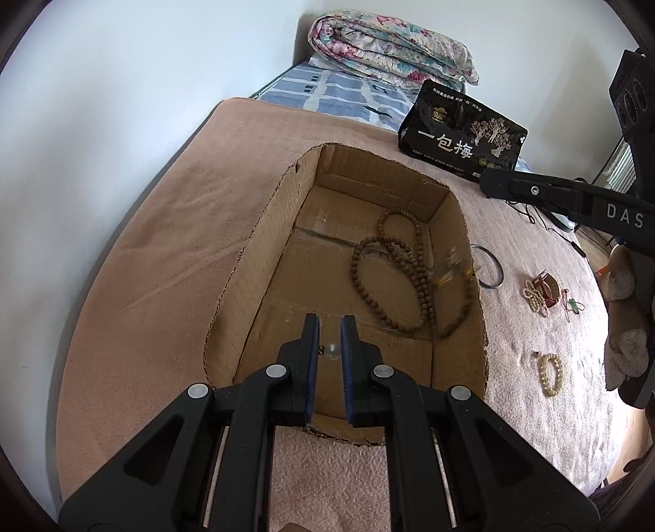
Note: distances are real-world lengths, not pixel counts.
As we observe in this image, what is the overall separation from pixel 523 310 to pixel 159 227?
17.81 inches

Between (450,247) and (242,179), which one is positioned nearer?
(450,247)

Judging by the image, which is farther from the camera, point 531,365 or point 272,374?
point 531,365

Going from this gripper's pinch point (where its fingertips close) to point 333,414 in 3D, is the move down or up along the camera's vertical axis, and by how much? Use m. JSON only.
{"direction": "down", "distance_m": 0.078}

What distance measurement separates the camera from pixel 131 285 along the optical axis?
0.18m

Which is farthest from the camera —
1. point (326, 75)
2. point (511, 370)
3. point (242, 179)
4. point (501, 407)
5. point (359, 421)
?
point (326, 75)

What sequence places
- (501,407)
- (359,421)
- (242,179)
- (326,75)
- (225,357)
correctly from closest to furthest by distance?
(359,421), (225,357), (501,407), (242,179), (326,75)

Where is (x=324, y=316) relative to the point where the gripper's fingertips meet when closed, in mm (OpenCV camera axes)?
(-3, 13, 71)

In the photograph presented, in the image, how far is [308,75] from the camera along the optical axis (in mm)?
735

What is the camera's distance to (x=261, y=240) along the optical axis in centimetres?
17.7

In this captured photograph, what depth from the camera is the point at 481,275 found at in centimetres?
27.9

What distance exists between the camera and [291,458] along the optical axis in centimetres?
13.6

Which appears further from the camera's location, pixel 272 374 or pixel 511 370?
pixel 511 370

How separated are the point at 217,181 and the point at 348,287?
0.20m

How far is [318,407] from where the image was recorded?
0.16m

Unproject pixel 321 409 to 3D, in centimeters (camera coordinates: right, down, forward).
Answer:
(-0.5, 10.8, 15.8)

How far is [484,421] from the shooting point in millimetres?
51

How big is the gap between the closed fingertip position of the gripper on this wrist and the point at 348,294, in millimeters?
90

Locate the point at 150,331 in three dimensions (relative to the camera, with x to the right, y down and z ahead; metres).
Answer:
(-0.146, 0.060, 0.162)

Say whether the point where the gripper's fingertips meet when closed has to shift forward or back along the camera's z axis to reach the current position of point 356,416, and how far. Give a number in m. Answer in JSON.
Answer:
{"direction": "back", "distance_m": 0.064}

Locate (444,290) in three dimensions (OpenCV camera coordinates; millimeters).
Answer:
(111, 31, 223)

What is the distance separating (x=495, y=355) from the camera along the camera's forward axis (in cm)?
21.3

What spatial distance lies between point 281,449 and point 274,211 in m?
0.18

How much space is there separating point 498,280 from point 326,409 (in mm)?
270

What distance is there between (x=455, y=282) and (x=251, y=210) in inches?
8.61

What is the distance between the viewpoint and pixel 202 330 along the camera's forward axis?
0.18 metres

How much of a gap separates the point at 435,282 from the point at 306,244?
0.446 feet
